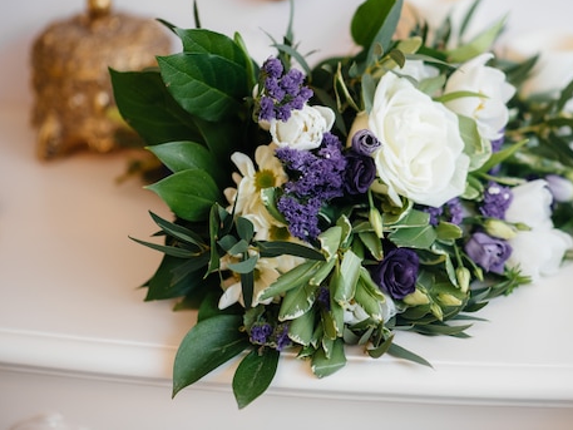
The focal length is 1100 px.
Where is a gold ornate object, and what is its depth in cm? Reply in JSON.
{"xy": [88, 75], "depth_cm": 89.7}
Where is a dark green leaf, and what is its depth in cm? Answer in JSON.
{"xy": [151, 108], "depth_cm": 73.4}
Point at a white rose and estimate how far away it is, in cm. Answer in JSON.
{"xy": [416, 144], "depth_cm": 65.9}
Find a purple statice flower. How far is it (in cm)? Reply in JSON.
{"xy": [311, 184], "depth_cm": 65.1}
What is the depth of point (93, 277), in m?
0.75
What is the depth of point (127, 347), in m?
0.68
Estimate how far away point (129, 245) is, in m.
0.79
